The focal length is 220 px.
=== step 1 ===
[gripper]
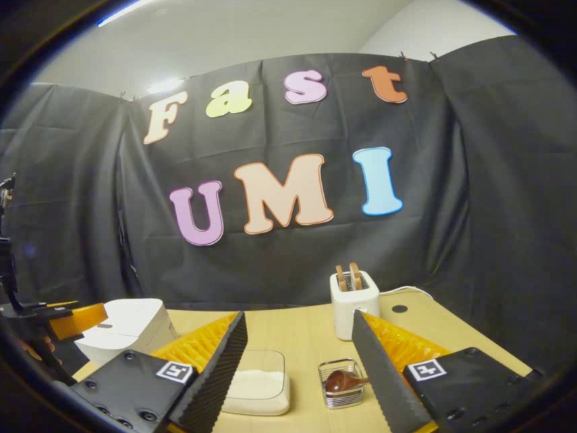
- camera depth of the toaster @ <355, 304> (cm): 46.8
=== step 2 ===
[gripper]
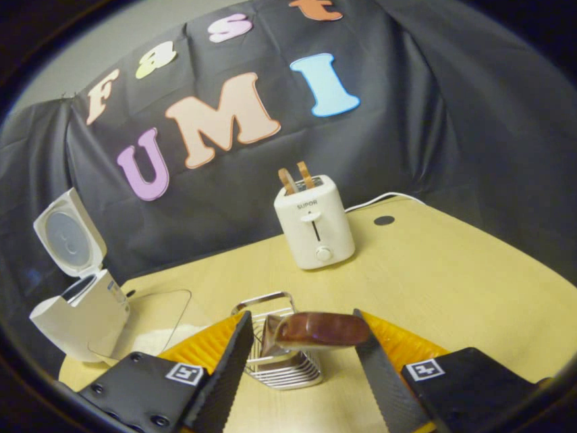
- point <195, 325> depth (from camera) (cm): 32.5
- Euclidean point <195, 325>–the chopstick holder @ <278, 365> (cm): 25.2
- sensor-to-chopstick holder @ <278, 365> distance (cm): 15.0
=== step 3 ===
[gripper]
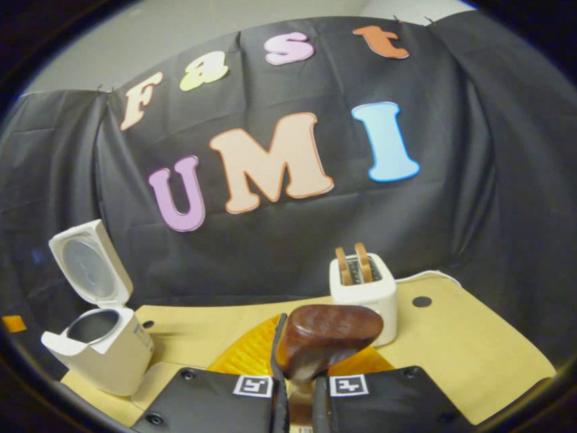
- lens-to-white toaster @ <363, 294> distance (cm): 32.7
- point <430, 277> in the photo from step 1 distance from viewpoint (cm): 73.6
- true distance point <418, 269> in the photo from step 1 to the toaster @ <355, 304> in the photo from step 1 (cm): 46.7
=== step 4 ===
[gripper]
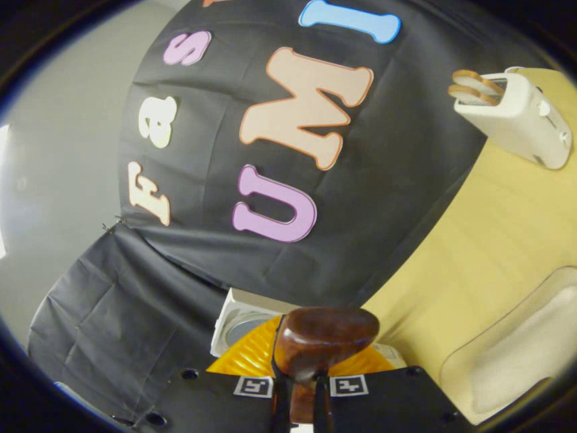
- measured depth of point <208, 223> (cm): 81.6
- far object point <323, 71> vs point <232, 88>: point <232, 88>
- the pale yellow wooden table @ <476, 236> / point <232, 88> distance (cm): 78.8
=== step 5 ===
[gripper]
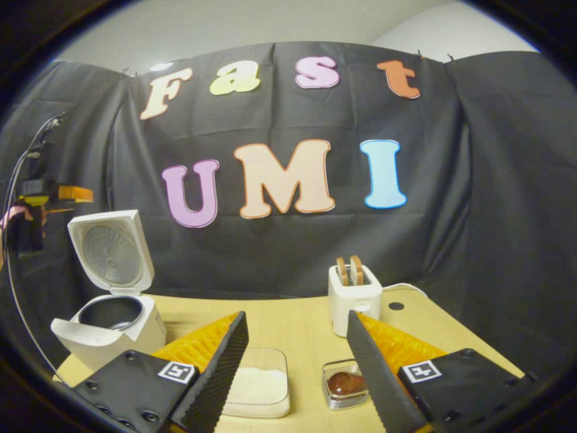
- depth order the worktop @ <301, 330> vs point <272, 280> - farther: point <272, 280>
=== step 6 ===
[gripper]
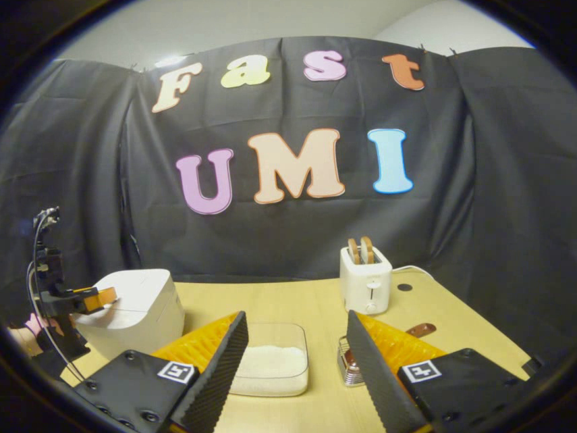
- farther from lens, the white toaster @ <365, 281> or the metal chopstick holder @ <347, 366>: white toaster
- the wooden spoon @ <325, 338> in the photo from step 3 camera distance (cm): 5.2
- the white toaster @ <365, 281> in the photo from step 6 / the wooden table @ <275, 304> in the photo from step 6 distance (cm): 30.0
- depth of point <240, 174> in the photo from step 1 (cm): 85.5
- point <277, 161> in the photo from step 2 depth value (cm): 68.5
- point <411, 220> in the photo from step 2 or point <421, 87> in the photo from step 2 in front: point <411, 220> in the photo from step 2
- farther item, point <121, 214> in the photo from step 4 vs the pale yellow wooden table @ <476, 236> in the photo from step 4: point <121, 214> in the photo from step 4
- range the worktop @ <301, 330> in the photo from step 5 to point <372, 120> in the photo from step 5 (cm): 91.2
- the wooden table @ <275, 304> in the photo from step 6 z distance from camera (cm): 62.1
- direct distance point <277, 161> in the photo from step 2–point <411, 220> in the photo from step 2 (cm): 45.4
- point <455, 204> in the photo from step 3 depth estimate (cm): 55.4
